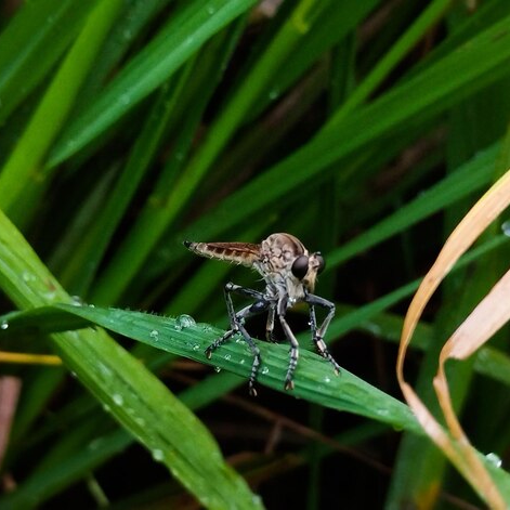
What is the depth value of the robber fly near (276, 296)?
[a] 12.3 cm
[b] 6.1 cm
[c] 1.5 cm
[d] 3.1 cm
a
